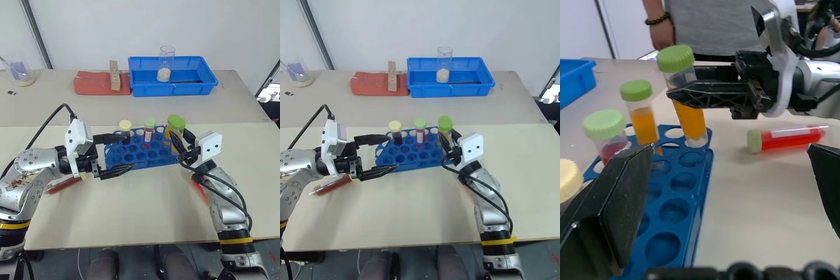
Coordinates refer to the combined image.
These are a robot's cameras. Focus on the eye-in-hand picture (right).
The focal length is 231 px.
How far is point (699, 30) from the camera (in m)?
0.744
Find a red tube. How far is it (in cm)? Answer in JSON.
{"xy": [788, 138], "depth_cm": 31.6}
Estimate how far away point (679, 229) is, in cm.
19.3
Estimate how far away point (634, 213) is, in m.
0.078
